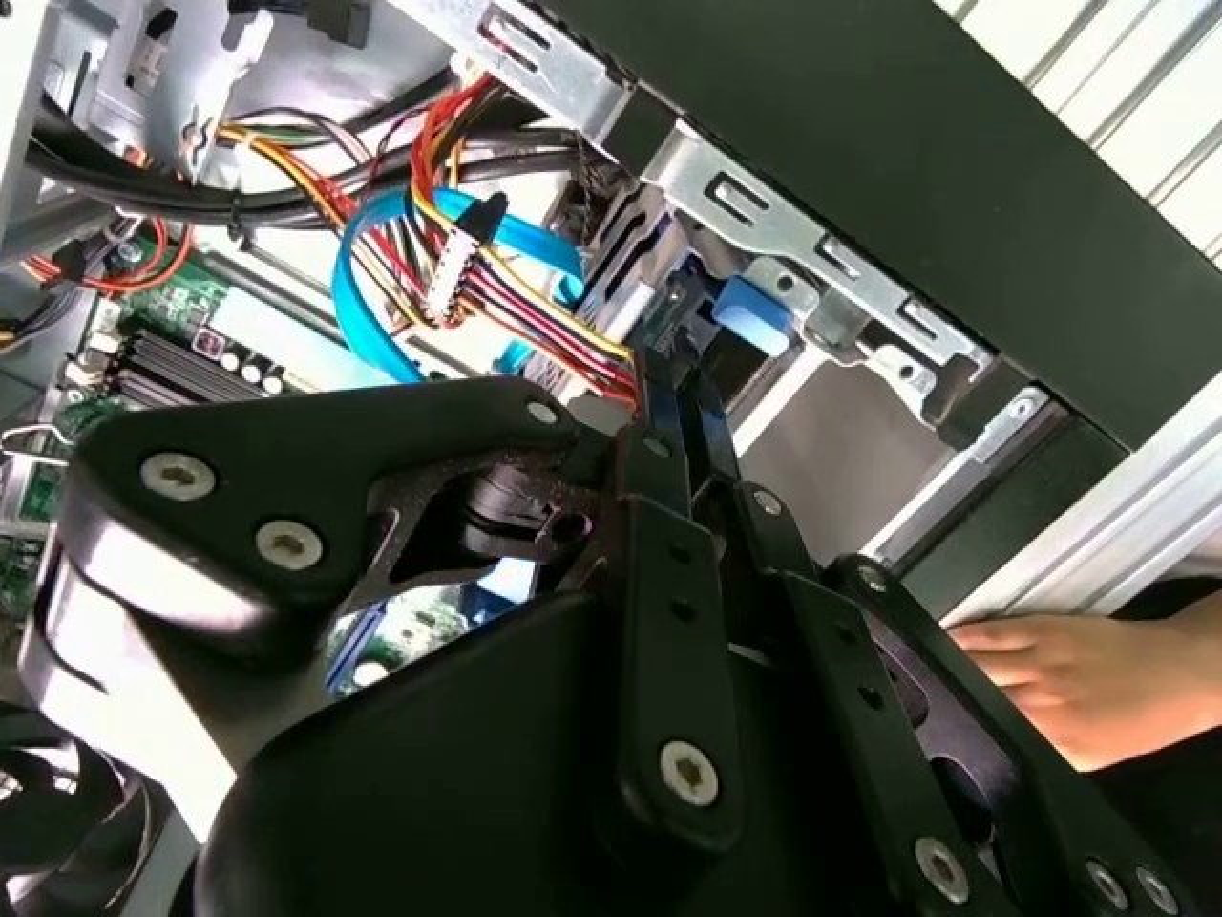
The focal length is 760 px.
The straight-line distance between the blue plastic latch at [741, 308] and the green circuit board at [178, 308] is 24.5 cm.
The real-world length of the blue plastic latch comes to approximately 1.6 cm.
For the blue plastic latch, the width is 1.0 cm.
